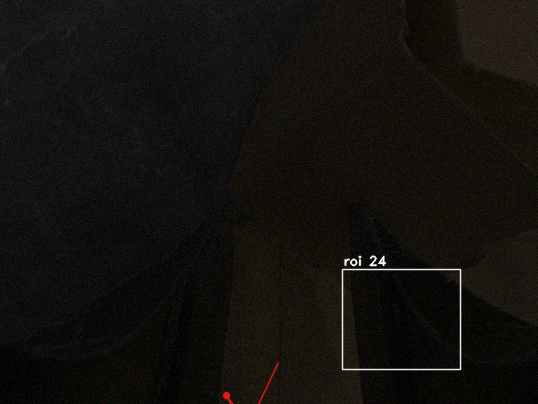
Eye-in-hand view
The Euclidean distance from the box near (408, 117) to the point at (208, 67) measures 9 centimeters.
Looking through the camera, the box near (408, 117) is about 13 centimeters away.
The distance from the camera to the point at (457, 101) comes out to 12 centimeters.
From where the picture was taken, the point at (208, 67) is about 19 centimeters away.
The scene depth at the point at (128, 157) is 18 centimeters.
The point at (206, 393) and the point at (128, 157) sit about 9 centimeters from each other.
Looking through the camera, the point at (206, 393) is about 11 centimeters away.
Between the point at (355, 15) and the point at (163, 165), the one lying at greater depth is the point at (163, 165).
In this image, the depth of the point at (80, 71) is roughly 18 centimeters.
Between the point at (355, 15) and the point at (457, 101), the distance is 4 centimeters.
